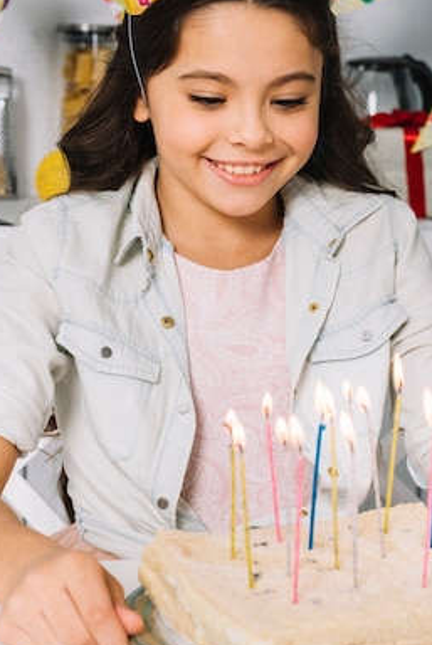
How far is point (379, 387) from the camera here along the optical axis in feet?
4.37

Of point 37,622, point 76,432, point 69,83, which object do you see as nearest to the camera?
point 37,622

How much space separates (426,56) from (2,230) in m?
1.76

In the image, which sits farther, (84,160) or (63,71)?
(63,71)

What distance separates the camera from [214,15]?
1.26m

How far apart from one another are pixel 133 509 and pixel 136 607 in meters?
0.46

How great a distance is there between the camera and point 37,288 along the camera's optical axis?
49.4 inches

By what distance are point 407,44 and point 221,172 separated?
1771 millimetres

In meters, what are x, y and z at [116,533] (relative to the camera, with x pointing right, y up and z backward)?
(-0.09, -0.20, -1.29)

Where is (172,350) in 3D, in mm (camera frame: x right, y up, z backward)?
(-42, -27, -1324)

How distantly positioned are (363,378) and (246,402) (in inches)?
4.8

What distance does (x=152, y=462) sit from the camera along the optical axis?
51.2 inches

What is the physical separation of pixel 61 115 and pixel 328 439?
4.87 ft

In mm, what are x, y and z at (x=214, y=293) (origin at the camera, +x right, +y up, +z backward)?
(-2, 30, -1399)

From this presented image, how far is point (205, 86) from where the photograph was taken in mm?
1245

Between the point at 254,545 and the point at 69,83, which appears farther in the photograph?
the point at 69,83

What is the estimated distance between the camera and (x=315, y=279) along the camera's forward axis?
138 centimetres

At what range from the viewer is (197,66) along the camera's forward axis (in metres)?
1.25

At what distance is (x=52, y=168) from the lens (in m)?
2.11

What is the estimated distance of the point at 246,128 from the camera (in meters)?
1.22

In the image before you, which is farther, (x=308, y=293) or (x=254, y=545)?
(x=308, y=293)

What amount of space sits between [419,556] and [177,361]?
514 mm

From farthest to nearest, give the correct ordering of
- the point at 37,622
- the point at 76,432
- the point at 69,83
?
the point at 69,83 > the point at 76,432 > the point at 37,622
